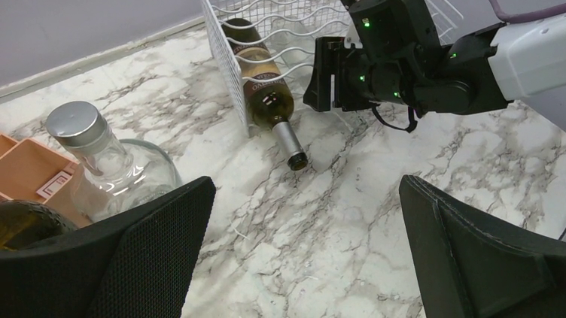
As viewed by the camera, the gripper fingers sit, relative to the wine bottle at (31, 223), on the right.
the on-screen vertical direction for getting the metal cap at (76, 124) to the wine bottle is down
The correct sideways move for the gripper to line up with the metal cap at (76, 124) is to the left.
